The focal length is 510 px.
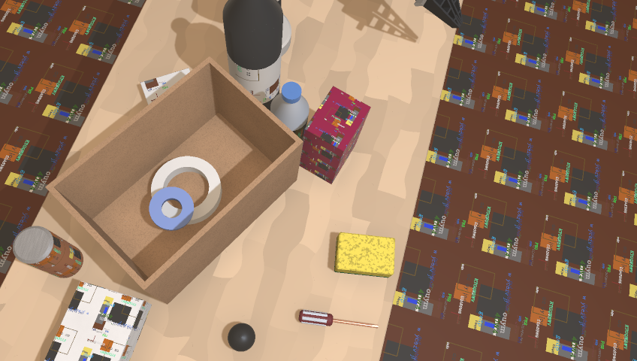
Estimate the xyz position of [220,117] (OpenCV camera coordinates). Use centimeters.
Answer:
(-17.9, -11.5, 94.0)

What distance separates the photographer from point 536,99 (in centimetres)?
202.6

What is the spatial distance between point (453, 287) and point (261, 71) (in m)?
1.202

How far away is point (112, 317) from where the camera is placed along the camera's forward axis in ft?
2.465

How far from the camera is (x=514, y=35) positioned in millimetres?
2120

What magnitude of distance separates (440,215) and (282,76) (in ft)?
3.382

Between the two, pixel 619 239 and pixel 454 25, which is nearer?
pixel 454 25

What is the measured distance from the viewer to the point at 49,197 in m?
0.864

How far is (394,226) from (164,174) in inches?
16.03

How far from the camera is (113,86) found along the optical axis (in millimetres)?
944

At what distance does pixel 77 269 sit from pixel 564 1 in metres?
2.195

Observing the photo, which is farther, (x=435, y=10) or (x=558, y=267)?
(x=558, y=267)

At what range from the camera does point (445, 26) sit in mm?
1061

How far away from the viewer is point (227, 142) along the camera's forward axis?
3.036ft

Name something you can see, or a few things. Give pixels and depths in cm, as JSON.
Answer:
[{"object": "screwdriver", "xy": [326, 319], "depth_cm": 82.2}, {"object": "box", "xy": [332, 134], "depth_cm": 78.3}]

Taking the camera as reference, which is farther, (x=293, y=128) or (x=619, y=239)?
(x=619, y=239)

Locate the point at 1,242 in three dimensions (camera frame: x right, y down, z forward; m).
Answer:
(-1.016, 0.199, 1.648)

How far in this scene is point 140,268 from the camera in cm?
83.7
